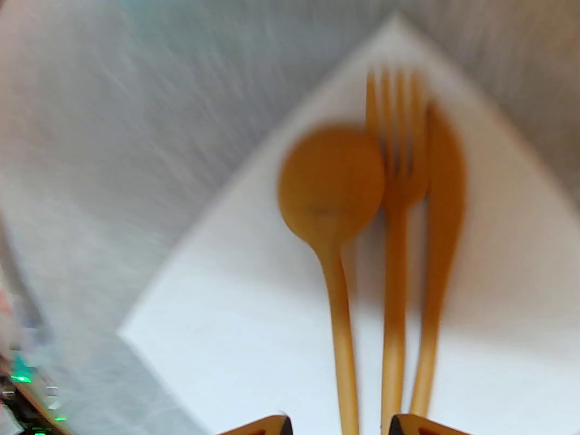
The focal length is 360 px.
### Ignoring left-right and up-down, how far ahead of the fingers along the approach axis is the paper napkin at (243, 309)? A rough figure will do.
6 cm.

### Verify: TCP axis passes within 2 cm of the paper napkin at (243, 309). (Y/N)
N

